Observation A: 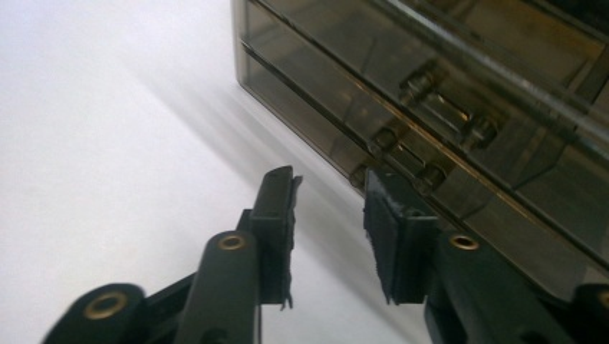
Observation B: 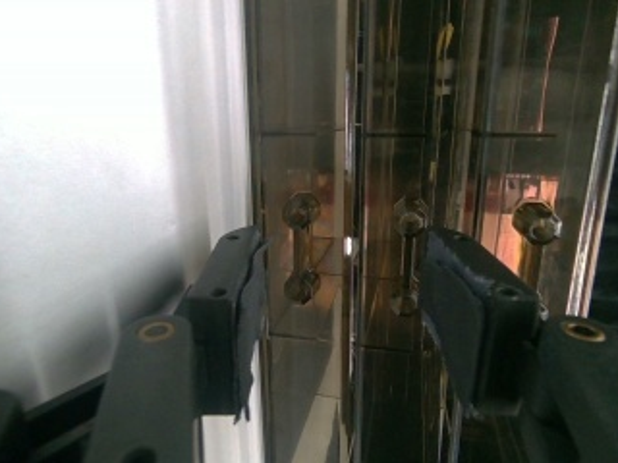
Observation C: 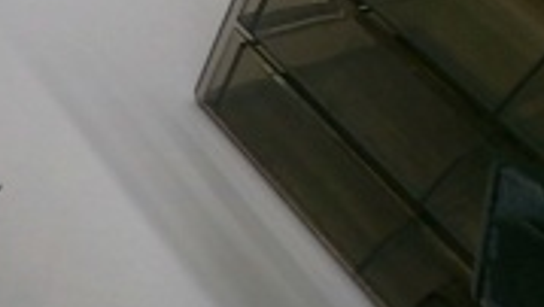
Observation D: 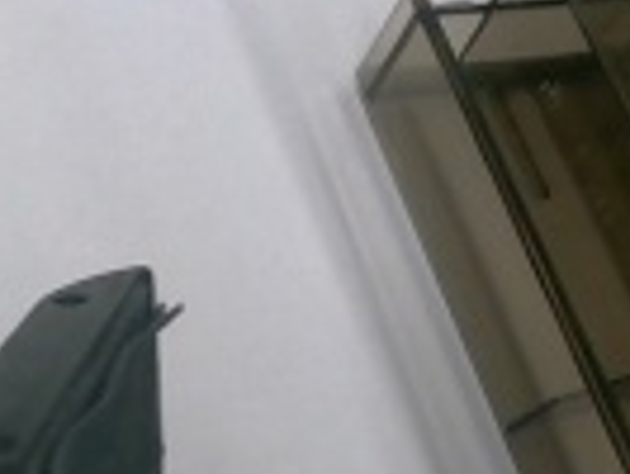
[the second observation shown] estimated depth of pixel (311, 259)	12.1 cm
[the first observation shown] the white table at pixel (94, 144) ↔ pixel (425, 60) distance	17.6 cm
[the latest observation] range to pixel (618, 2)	18.1 cm
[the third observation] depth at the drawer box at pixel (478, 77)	16.0 cm
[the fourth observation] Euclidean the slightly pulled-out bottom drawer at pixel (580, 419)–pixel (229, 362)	6.5 cm
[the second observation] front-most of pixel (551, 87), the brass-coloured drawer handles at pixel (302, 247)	pixel (551, 87)
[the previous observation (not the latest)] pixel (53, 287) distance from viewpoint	16.3 cm
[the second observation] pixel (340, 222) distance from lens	11.4 cm
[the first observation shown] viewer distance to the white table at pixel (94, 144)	17.6 cm
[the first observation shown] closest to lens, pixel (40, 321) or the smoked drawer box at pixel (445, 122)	the smoked drawer box at pixel (445, 122)
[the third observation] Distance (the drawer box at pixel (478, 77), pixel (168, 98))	10.6 cm
